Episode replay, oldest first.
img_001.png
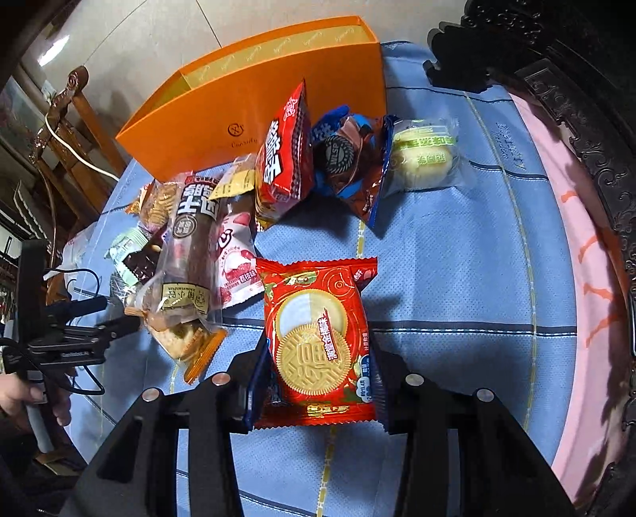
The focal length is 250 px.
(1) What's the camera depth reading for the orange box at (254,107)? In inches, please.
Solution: The orange box at (254,107) has a depth from the camera of 8 inches.
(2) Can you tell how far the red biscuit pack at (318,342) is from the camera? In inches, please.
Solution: The camera is separated from the red biscuit pack at (318,342) by 4 inches.
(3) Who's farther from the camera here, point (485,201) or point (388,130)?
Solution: As for point (485,201) and point (388,130), the farther away is point (485,201).
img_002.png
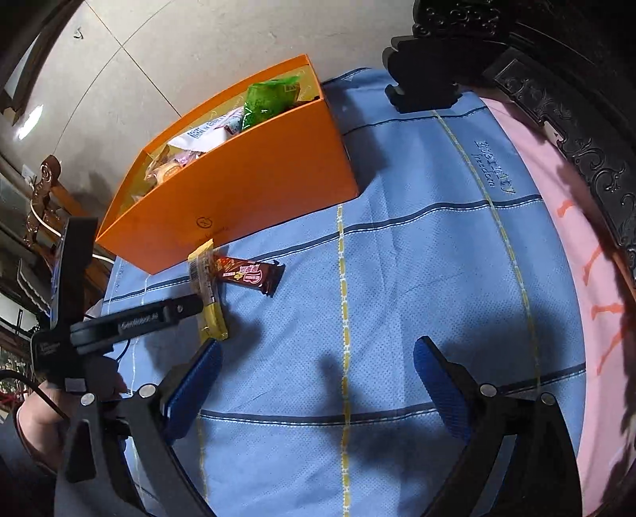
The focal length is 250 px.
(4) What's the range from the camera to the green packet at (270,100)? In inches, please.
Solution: The z-distance from the camera to the green packet at (270,100) is 7 inches.
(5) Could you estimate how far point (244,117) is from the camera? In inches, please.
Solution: Point (244,117) sits 7 inches from the camera.
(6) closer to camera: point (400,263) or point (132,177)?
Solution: Between point (400,263) and point (132,177), the one more in the foreground is point (400,263).
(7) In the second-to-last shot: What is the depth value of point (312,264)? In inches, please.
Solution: The scene depth at point (312,264) is 5 inches.
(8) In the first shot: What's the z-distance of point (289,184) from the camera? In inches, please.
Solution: Relative to the camera, point (289,184) sits at a depth of 5 inches.
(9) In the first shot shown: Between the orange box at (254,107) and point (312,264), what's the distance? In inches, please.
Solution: In the real scene, the orange box at (254,107) and point (312,264) are separated by 8 inches, point to point.
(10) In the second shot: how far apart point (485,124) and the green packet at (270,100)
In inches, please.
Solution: The Euclidean distance from point (485,124) to the green packet at (270,100) measures 11 inches.
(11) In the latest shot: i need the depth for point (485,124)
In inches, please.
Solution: Looking through the camera, point (485,124) is about 9 inches away.
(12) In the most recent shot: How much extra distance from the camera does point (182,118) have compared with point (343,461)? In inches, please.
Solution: Seen from the camera, point (182,118) lies further off than point (343,461) by about 6 inches.
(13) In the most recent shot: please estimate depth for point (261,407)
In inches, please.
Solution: The scene depth at point (261,407) is 7 inches.
